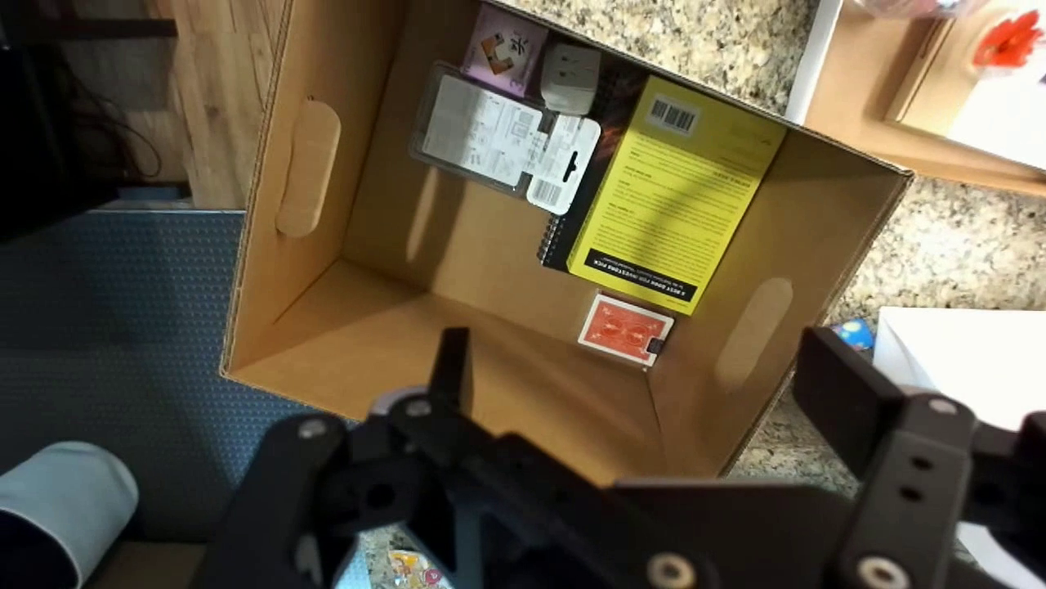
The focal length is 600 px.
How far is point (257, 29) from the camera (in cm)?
129.6
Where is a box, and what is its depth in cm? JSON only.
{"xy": [412, 264], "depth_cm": 66.6}
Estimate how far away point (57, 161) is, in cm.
131.5
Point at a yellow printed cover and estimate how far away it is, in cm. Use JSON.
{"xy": [695, 154], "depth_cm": 56.6}
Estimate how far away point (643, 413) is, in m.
0.616
